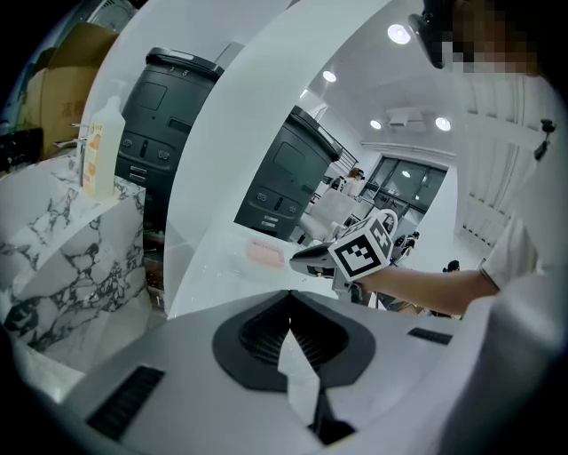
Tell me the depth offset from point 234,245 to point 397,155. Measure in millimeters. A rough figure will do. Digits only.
4361
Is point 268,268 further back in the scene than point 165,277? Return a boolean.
False
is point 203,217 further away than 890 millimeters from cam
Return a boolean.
False
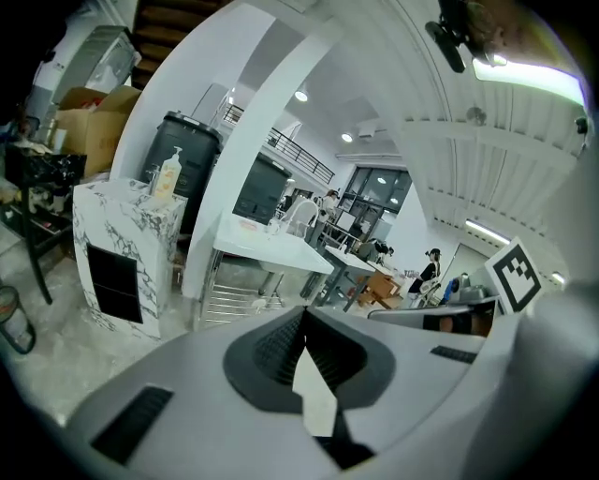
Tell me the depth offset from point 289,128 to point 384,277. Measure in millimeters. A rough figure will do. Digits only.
-3150
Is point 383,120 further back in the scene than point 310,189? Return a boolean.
False
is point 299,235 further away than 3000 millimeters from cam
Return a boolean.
False
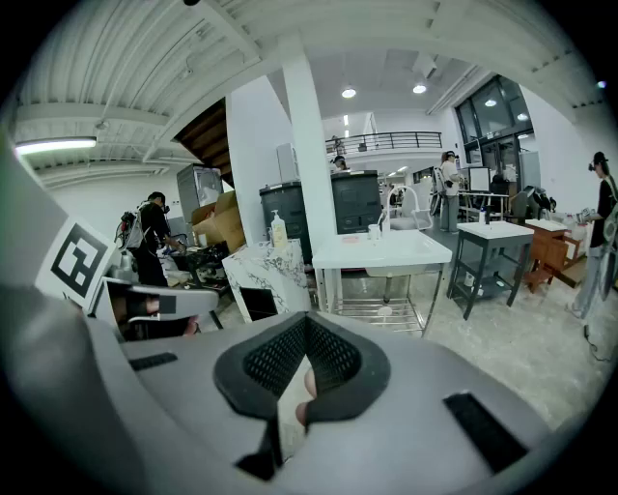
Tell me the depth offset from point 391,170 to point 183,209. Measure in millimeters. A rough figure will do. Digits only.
-3397
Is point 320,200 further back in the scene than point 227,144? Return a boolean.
False
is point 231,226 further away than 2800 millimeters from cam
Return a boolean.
False
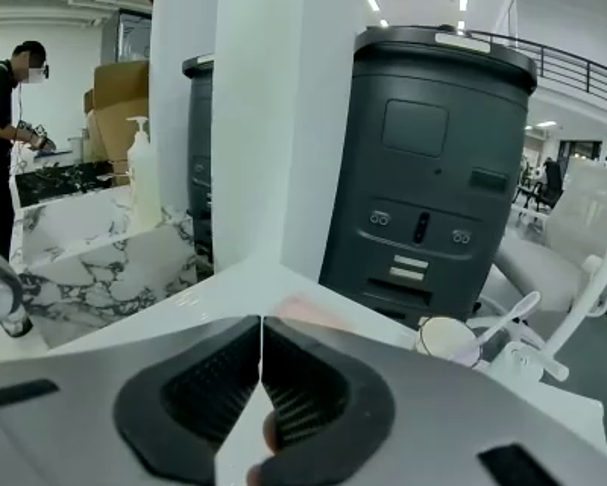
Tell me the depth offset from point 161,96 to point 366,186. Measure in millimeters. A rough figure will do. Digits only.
-250
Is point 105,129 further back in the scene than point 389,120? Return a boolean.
True
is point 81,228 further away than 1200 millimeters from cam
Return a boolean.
False
